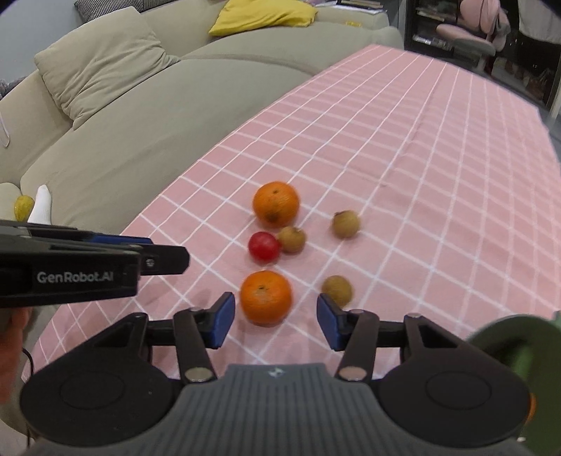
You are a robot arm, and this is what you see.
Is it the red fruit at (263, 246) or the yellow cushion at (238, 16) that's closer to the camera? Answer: The red fruit is the nearer one.
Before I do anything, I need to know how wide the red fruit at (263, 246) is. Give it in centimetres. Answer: Roughly 3.0 centimetres.
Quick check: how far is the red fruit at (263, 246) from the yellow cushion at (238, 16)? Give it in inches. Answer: My estimate is 45.3 inches.
